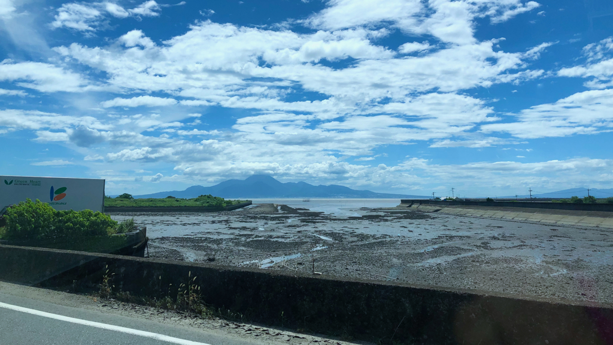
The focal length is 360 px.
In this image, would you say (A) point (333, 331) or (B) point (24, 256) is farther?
(B) point (24, 256)

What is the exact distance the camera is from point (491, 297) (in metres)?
4.94

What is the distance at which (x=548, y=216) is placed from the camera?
45562 millimetres

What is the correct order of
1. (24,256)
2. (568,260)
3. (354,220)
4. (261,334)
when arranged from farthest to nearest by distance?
(354,220), (568,260), (24,256), (261,334)

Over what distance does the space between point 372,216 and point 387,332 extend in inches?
2091

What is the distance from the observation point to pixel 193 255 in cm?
1919

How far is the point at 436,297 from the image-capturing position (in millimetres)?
5266

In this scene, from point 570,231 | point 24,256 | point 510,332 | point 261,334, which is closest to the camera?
point 510,332

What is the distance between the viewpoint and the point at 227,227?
36.6 metres

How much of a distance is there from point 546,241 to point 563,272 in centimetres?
1333

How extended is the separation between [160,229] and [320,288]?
106 ft

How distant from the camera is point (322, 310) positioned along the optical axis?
19.6 feet

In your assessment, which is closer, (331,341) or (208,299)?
(331,341)

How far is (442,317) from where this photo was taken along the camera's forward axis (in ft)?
17.0

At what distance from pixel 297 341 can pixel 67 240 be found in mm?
11373

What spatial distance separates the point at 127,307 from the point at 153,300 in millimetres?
471

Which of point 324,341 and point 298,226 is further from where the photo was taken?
point 298,226

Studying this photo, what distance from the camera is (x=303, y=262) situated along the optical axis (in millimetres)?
17297

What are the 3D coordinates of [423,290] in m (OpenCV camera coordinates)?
(1.74, 1.76, 5.39)

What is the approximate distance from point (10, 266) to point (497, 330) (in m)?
10.7

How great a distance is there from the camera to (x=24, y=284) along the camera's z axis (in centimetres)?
848

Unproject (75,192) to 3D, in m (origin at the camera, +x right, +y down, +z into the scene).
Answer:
(-15.17, 1.32, 23.83)

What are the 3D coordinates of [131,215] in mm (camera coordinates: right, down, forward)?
(-27324, 6702, 56750)
